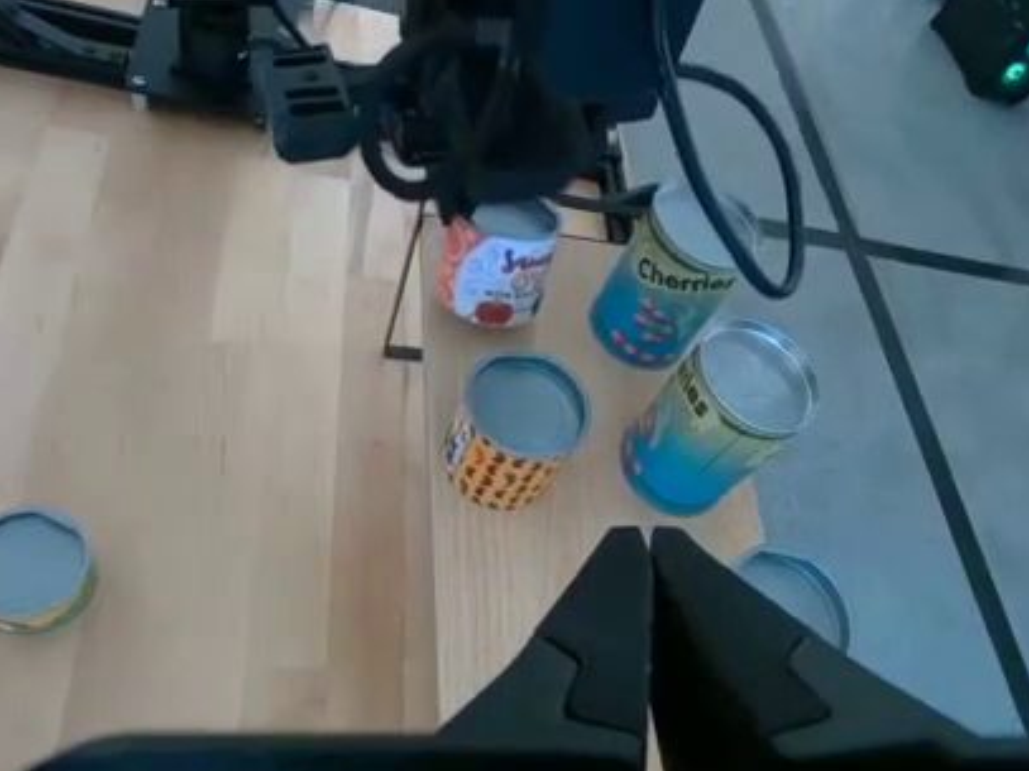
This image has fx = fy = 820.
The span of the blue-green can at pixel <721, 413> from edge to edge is 62 mm.
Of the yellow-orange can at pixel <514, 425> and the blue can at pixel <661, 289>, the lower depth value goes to the yellow-orange can.
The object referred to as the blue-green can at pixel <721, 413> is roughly 117 mm long.
